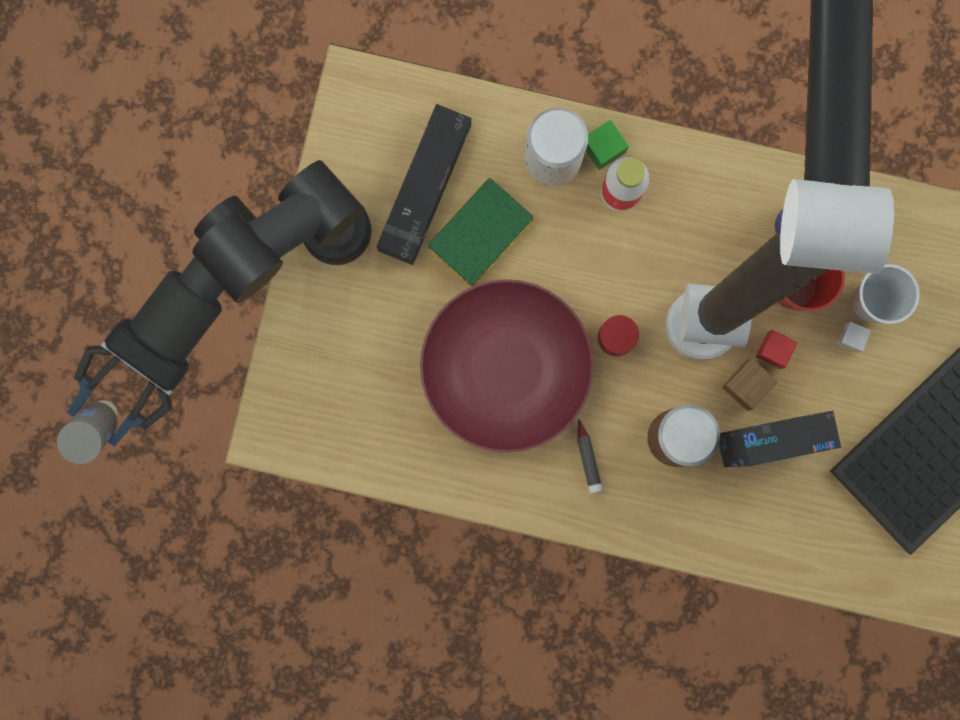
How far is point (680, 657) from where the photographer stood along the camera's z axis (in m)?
2.75

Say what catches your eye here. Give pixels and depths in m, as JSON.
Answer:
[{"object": "bowl", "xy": [506, 365], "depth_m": 1.852}, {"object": "sponge", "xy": [480, 232], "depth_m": 1.842}]

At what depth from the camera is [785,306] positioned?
6.038ft

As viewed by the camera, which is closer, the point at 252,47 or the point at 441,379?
the point at 441,379

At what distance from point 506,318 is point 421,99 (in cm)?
27.4

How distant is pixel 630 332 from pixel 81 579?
1324 millimetres

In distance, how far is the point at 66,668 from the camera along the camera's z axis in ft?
9.00

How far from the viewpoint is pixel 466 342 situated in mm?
1853

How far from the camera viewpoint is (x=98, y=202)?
2.80m

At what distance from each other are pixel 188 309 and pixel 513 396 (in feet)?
1.27

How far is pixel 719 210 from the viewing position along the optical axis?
187.0 centimetres

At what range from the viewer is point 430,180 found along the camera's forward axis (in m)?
1.83

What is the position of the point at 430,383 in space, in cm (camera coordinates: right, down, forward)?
(-5.6, 2.6, 182.1)

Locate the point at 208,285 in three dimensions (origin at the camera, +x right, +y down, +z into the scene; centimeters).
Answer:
(-28.7, -7.9, 171.0)

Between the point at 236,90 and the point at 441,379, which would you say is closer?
the point at 441,379

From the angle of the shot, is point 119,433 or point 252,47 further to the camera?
point 252,47

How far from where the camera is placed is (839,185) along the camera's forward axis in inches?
45.08

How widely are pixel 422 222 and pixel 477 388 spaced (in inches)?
7.84
